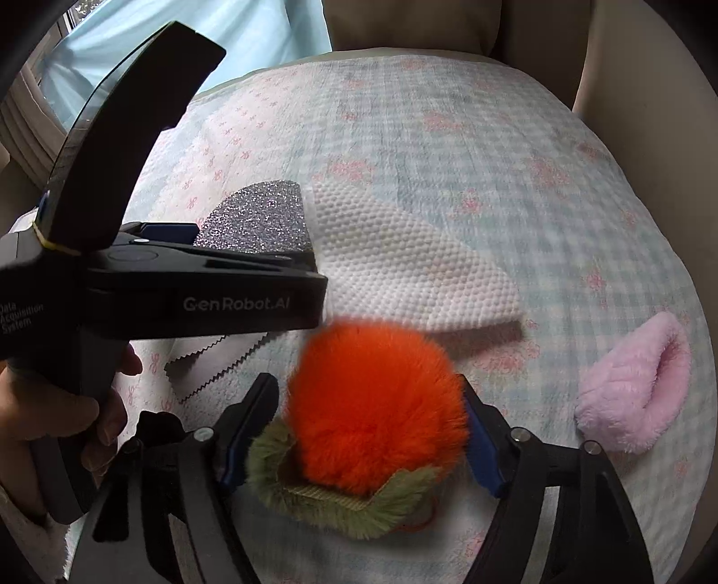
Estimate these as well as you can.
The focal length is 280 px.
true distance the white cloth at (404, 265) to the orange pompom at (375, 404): 70 mm
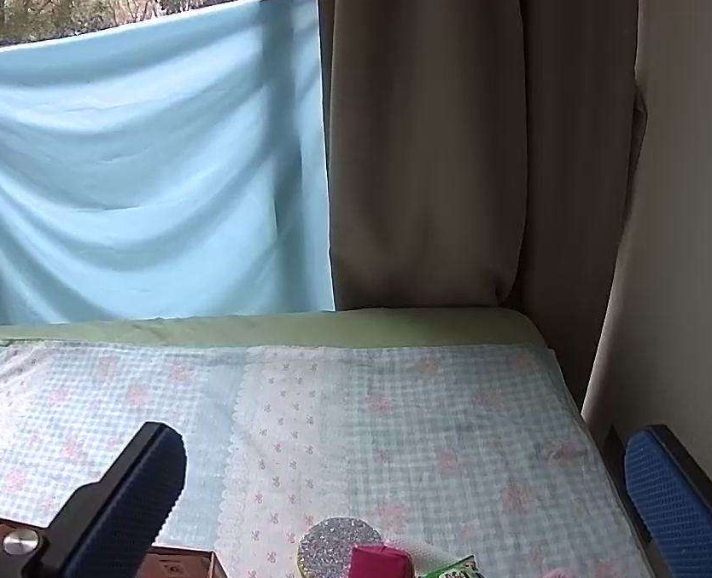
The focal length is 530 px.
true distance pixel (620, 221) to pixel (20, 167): 1334 mm
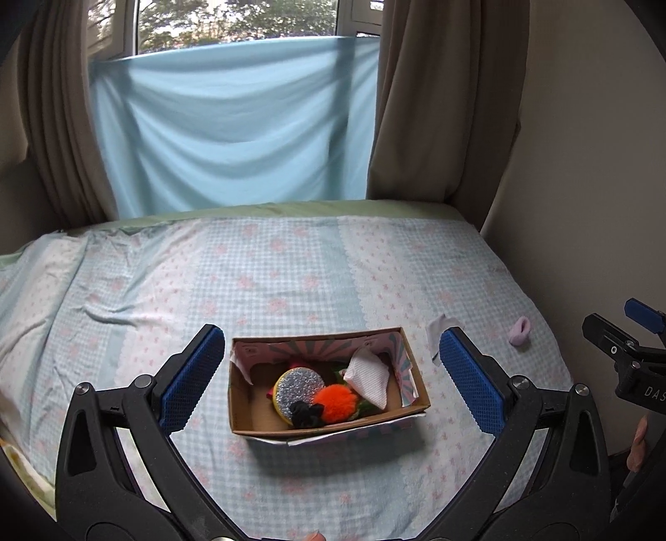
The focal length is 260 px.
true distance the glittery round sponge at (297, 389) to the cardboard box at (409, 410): 187 mm
